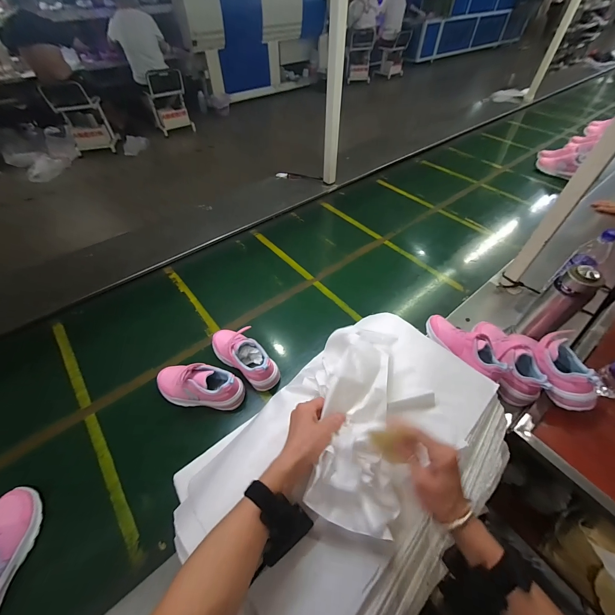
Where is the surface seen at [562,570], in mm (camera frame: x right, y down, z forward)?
(589, 609, 662)

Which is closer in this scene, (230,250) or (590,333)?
(590,333)

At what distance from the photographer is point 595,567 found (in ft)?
1.907

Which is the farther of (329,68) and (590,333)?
(329,68)

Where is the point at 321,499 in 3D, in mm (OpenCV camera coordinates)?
(19, 264, 393)

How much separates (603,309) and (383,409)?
0.842 metres

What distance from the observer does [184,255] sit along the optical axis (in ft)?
3.446

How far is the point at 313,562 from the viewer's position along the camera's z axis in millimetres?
368

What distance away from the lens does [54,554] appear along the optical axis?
1.802 ft

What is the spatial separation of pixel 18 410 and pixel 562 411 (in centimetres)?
144.3

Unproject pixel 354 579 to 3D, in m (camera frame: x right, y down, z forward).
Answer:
(0.058, 0.338, 0.356)

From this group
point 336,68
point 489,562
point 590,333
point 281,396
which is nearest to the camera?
point 489,562

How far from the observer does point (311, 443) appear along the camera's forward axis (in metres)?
0.395

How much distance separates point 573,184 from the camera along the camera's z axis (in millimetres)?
651

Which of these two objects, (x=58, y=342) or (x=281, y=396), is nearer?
(x=281, y=396)

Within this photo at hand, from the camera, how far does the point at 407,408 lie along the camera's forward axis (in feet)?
1.653

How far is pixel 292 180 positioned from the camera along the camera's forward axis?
134.1cm

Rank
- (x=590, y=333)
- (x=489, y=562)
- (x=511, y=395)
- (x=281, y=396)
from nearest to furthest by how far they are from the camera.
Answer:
1. (x=489, y=562)
2. (x=281, y=396)
3. (x=511, y=395)
4. (x=590, y=333)

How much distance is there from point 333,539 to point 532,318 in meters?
0.705

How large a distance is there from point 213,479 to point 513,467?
76.3 centimetres

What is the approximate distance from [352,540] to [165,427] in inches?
18.73

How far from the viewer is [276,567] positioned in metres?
0.359
